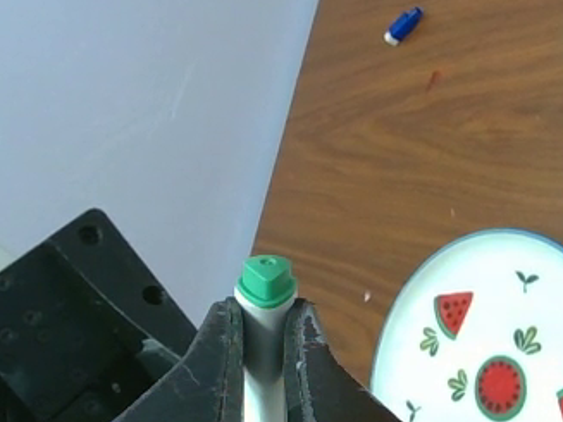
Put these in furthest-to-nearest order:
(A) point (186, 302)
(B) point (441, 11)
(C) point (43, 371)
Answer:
(A) point (186, 302)
(B) point (441, 11)
(C) point (43, 371)

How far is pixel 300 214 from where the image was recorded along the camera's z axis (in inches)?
27.66

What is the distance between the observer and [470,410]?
0.443 meters

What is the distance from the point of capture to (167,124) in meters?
0.744

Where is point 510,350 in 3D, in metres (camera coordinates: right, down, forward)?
(0.145, 0.089, 0.428)

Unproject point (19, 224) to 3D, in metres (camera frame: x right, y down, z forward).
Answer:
(-0.263, 0.014, 0.676)

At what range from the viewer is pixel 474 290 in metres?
0.465

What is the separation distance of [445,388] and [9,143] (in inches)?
18.51

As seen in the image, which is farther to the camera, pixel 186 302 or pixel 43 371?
pixel 186 302

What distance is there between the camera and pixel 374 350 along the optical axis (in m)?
0.549

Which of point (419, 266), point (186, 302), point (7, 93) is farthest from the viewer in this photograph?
point (186, 302)

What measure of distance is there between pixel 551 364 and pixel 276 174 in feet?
1.380

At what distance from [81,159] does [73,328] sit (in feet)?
1.647

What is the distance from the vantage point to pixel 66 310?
0.228 m

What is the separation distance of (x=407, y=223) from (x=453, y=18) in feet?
0.580

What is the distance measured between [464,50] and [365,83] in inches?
4.94

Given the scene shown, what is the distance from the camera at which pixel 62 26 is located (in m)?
0.682

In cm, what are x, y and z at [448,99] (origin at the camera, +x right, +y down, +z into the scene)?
(13.5, -9.0, 55.3)

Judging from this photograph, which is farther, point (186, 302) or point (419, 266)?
point (186, 302)

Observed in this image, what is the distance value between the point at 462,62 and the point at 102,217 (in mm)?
393

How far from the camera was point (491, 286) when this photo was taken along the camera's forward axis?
1.491 ft

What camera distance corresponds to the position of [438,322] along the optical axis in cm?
48.6

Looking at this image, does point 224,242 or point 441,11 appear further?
point 224,242
